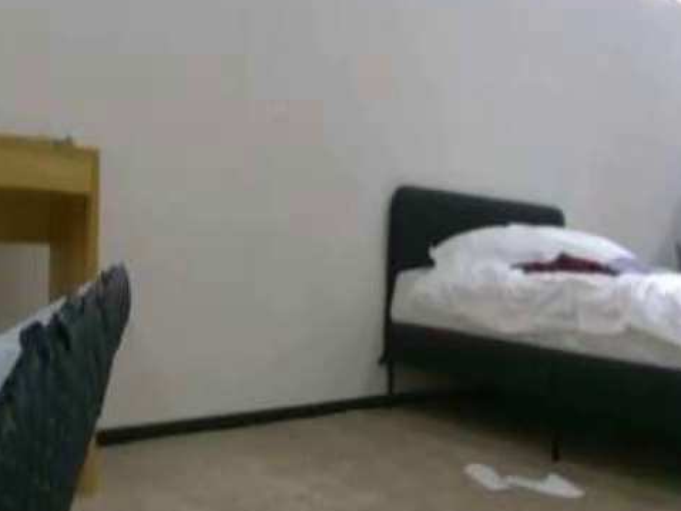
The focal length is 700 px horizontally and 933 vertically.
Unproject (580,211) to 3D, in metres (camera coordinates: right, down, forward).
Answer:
(1.534, -0.209, 4.398)

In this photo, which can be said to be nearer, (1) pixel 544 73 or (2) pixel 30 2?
(2) pixel 30 2

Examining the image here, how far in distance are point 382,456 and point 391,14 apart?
5.448 ft

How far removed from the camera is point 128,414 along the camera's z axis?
2.58 metres

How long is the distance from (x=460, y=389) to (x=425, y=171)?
2.881ft

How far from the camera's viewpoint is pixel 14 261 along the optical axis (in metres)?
2.39

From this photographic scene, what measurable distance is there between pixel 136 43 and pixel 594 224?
3.09 metres

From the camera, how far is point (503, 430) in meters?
3.04

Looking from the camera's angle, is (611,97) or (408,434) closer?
(408,434)

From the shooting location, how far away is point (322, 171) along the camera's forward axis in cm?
316.1

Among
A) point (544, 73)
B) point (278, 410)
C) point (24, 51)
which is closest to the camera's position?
point (24, 51)

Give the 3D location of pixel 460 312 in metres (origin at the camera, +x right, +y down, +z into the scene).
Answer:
(0.528, 0.188, 3.018)

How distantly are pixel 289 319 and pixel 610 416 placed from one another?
1343mm

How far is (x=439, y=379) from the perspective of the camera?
357.3 cm

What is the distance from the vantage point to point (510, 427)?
3040mm

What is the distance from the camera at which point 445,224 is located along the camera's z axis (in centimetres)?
354.9

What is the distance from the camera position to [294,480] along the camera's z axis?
7.423 ft

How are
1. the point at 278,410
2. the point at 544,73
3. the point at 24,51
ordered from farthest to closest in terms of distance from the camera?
1. the point at 544,73
2. the point at 278,410
3. the point at 24,51

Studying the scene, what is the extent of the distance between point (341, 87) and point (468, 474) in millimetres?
1485

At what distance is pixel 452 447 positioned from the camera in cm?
270.2

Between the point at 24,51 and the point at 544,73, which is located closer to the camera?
the point at 24,51

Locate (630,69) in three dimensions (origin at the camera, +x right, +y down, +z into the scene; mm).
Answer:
(1988, -956, 4734)

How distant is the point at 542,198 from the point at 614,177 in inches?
32.01
